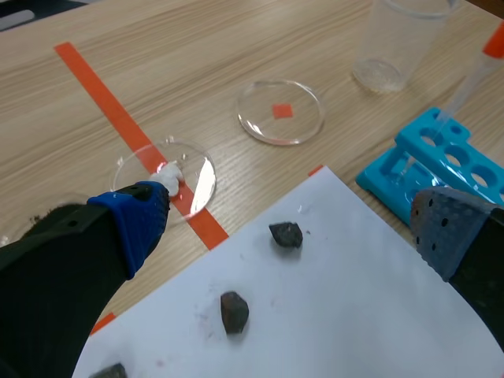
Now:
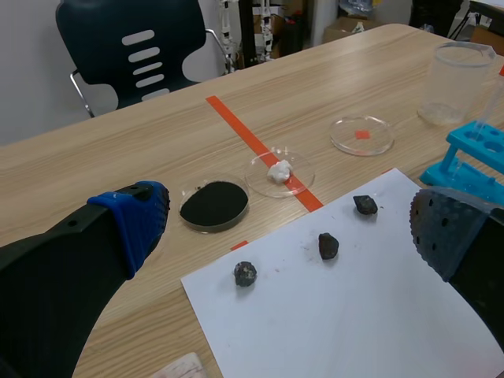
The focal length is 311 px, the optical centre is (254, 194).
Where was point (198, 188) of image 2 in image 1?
[36, 219]
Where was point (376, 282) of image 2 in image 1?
[300, 362]
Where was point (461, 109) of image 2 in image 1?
[405, 74]
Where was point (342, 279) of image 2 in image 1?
[255, 364]
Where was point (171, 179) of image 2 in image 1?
out of view
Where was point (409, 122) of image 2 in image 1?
[343, 89]
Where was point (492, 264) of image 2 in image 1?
on the gripper
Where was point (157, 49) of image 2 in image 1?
out of view
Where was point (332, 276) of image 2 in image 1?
[241, 362]
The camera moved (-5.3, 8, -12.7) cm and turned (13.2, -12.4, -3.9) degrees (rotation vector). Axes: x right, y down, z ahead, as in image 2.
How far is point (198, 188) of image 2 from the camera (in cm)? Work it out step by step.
Match in image 1: (36, 219)
Lens distortion: small
Without the rotation = (36, 219) rotated by (-13.2, 12.4, 3.9) degrees = (115, 275)
Shift in y = 275 - 188 = 87 px
Pixels from centre = 275 - 194 = 81 px
Depth = (focal length * move down - pixels from centre * move ahead) / shift = (311 * 8 - 81 * (-12.7)) / 87 = (2488 - (-1028.7)) / 87 = 3516.7 / 87 = 40.4 cm
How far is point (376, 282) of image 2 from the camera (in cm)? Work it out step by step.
Match in image 1: (300, 362)
Lens distortion: small
Without the rotation = (300, 362) rotated by (-13.2, 12.4, 3.9) degrees = (371, 491)
Shift in y = 491 - 282 = 209 px
Pixels from centre = 491 - 194 = 297 px
Depth = (focal length * move down - pixels from centre * move ahead) / shift = (311 * 8 - 297 * (-12.7)) / 209 = (2488 - (-3771.9)) / 209 = 6259.9 / 209 = 30.0 cm
